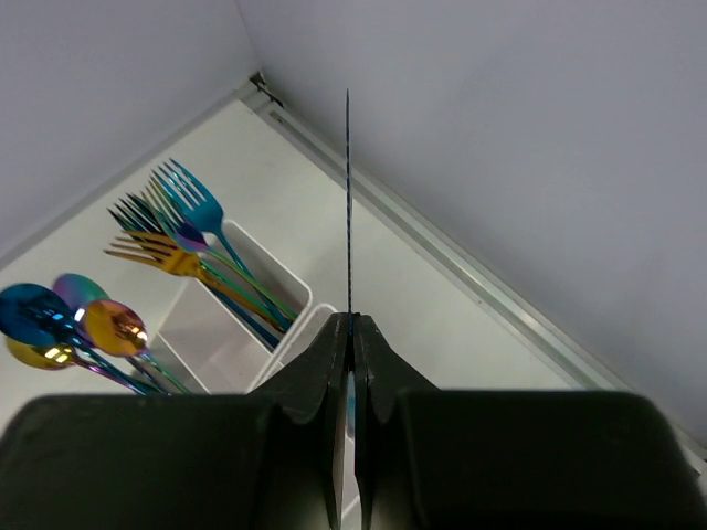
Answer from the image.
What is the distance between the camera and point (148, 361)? The depth is 33.3 cm.
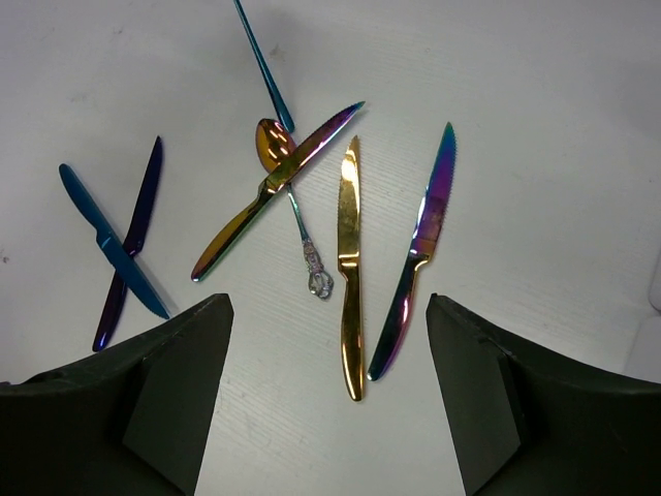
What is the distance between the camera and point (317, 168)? The depth is 35.7 cm.
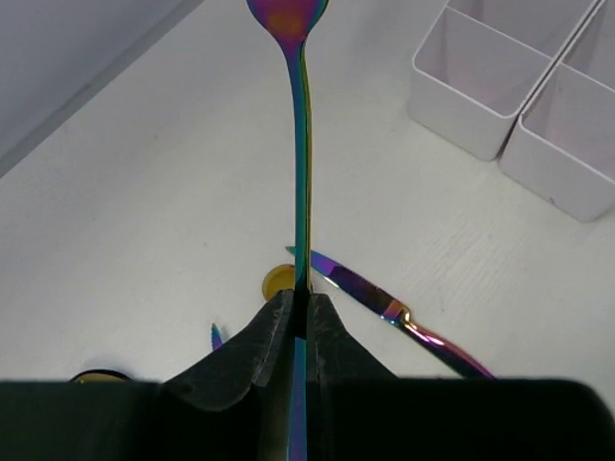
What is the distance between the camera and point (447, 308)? The depth is 36.9 cm.
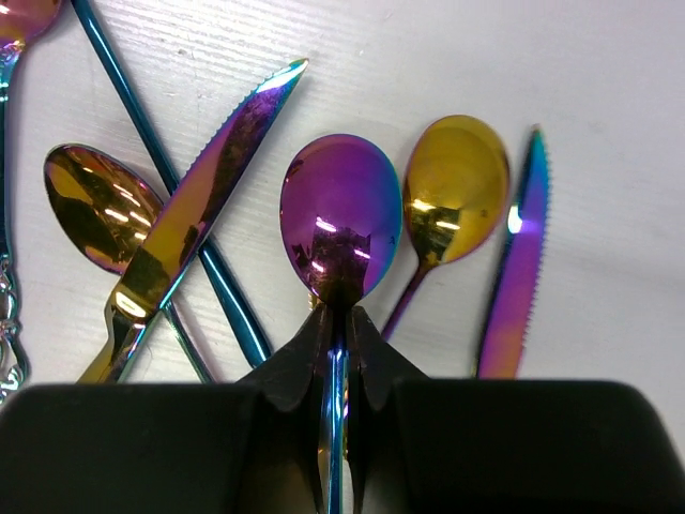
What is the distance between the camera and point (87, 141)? The depth is 15.0 cm.
